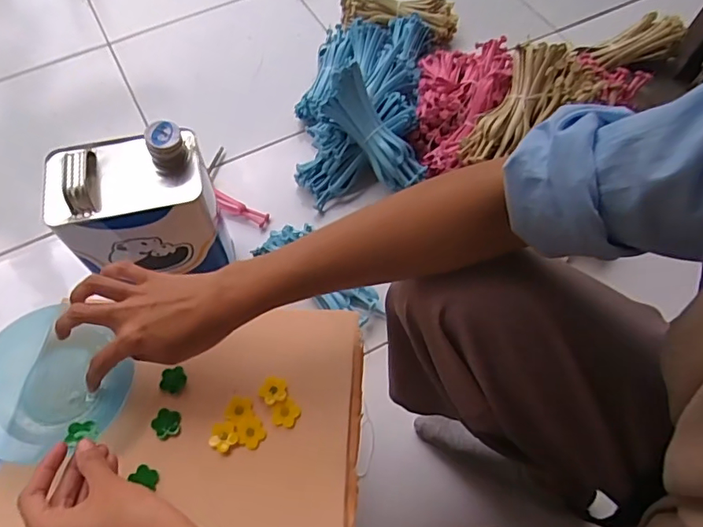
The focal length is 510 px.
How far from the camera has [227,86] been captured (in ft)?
3.324

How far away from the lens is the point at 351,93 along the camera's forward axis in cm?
73.2

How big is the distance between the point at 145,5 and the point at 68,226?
0.931 m

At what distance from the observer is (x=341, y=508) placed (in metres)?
0.398

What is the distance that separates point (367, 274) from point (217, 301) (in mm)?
111

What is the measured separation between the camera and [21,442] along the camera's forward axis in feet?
1.274

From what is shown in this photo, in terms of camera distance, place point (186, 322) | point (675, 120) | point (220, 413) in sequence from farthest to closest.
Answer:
point (220, 413), point (186, 322), point (675, 120)

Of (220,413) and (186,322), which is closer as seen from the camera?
(186,322)

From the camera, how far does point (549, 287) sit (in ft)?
1.184

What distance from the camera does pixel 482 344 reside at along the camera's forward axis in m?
0.364

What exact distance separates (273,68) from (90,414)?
30.81 inches

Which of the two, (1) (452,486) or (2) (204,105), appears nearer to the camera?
(1) (452,486)

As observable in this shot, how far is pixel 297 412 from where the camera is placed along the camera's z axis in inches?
16.38

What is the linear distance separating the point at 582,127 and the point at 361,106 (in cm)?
49.8

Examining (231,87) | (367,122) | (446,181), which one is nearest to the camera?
(446,181)

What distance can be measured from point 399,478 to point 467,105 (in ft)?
1.740

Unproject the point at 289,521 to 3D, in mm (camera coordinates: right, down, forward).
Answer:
(-48, 199, 393)

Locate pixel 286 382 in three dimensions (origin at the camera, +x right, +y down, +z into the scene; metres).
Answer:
(-0.056, 0.101, 0.430)

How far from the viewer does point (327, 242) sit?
36.0cm

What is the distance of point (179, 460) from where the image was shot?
1.313 feet

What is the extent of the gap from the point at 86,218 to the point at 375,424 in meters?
0.413

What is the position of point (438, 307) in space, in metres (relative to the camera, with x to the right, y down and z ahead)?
(0.060, 0.030, 0.359)

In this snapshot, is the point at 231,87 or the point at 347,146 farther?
the point at 231,87
